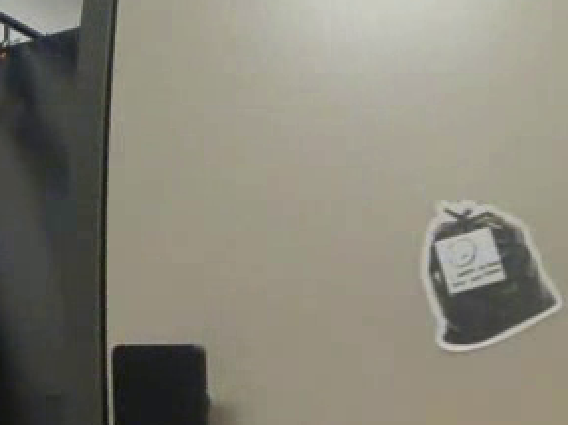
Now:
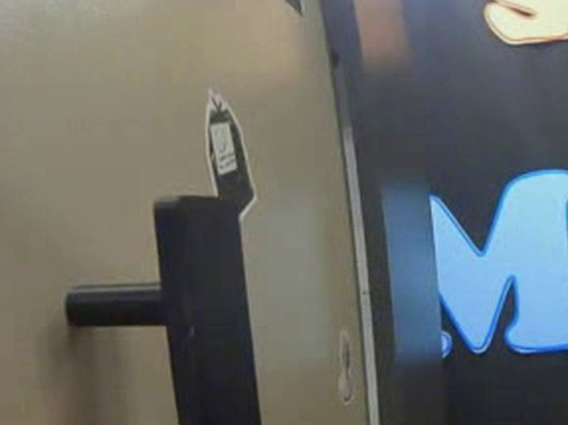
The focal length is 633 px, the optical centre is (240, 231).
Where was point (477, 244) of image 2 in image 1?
hidden
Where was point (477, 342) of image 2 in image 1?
out of view
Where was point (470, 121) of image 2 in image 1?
hidden
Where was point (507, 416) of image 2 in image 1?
out of view
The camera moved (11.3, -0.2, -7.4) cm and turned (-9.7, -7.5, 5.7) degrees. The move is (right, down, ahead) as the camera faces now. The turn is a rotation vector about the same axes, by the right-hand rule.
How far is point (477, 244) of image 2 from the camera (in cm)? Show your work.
In image 1: hidden, so can't triangulate
Depth by eye: about 91.8 cm
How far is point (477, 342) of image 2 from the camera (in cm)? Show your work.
In image 1: out of view, so can't triangulate
Depth by eye: about 88.8 cm
